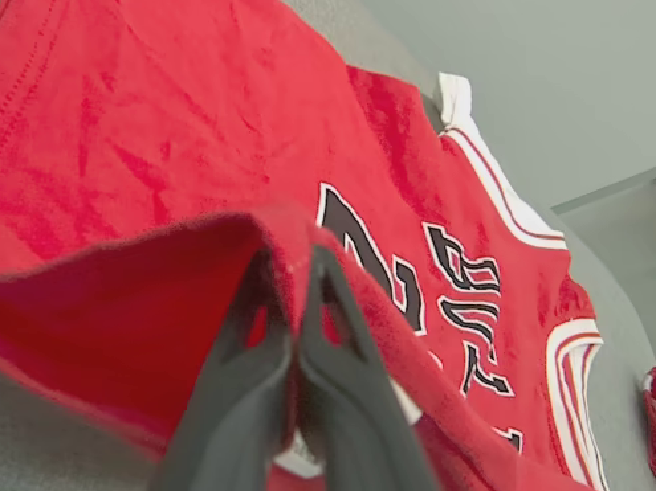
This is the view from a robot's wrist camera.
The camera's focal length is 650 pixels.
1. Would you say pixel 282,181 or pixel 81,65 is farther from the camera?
Pixel 282,181
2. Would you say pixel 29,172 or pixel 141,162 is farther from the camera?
Pixel 141,162
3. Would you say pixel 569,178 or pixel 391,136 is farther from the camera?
Pixel 569,178
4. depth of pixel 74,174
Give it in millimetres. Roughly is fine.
~181mm
